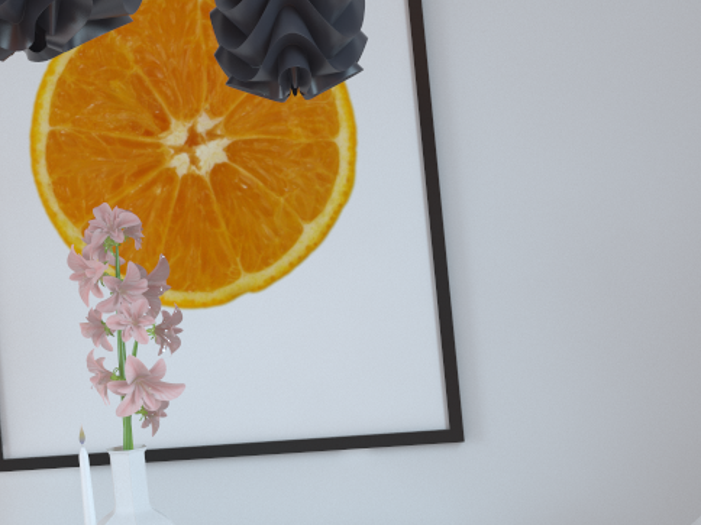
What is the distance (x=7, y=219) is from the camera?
2140 millimetres

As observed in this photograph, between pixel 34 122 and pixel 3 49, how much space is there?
71 cm

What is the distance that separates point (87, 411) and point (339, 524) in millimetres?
460

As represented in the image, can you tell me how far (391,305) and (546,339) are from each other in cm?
25

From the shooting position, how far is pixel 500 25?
6.71 feet

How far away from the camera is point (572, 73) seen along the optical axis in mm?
2033

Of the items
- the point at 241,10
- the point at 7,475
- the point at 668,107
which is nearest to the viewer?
the point at 241,10

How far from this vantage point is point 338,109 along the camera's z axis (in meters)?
2.07

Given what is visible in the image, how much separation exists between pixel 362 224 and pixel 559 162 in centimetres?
32

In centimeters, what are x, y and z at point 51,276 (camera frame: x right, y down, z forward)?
(-50, 2, 213)

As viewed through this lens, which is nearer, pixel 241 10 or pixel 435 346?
pixel 241 10

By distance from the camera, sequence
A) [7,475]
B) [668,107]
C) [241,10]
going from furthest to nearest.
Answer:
1. [7,475]
2. [668,107]
3. [241,10]

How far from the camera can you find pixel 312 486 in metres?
2.09

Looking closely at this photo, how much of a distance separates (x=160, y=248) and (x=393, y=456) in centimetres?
51

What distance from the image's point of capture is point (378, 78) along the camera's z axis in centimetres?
206

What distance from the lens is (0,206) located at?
2.14 metres

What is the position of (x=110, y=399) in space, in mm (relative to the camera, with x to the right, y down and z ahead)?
(-401, 231, 2122)

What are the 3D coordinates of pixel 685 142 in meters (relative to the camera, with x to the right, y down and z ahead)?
(0.51, -0.18, 2.01)

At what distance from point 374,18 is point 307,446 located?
69 cm

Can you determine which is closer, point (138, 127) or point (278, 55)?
point (278, 55)

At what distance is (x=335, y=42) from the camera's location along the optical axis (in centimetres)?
135

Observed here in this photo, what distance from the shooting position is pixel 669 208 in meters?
2.02

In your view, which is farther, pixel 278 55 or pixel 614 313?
pixel 614 313
